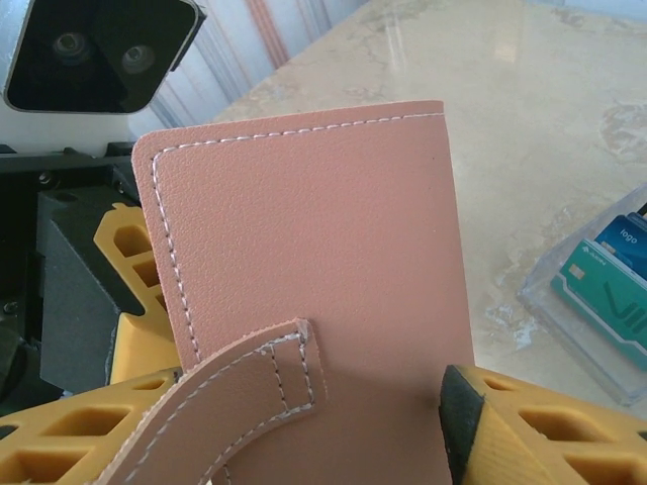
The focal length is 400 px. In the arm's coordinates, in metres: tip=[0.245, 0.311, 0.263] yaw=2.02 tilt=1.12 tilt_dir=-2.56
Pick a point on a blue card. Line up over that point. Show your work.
Blue card: at (629, 246)
Spot straight below the gripper: (324, 383)
Gap right in the image ≈ 0.170 m
Gap up in the image ≈ 0.136 m
Image right, in the arm's axes = (cos(yaw), sin(yaw)) = (cos(2.02), sin(2.02)) = (-0.434, 0.901)
Image up, in the arm's axes = (-sin(yaw), cos(yaw)) = (-0.901, -0.434)
Move = gap right × image right + gap up × image up = 0.170 × (-0.434, 0.901) + 0.136 × (-0.901, -0.434) = (-0.196, 0.094) m
New position = tip + move = (0.245, 0.311) + (-0.196, 0.094) = (0.049, 0.405) m
Distance to move = √((-0.196)² + 0.094²) = 0.217 m
Already lined up (within 0.02 m)? 0.217 ≥ 0.02, so no
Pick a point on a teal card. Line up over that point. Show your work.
Teal card: at (595, 298)
Spot straight below the gripper: (324, 383)
Gap right in the image ≈ 0.145 m
Gap up in the image ≈ 0.111 m
Image right, in the arm's axes = (cos(yaw), sin(yaw)) = (cos(2.02), sin(2.02)) = (-0.434, 0.901)
Image up, in the arm's axes = (-sin(yaw), cos(yaw)) = (-0.901, -0.434)
Move = gap right × image right + gap up × image up = 0.145 × (-0.434, 0.901) + 0.111 × (-0.901, -0.434) = (-0.163, 0.082) m
New position = tip + move = (0.245, 0.311) + (-0.163, 0.082) = (0.082, 0.393) m
Distance to move = √((-0.163)² + 0.082²) = 0.182 m
Already lined up (within 0.02 m)? 0.182 ≥ 0.02, so no
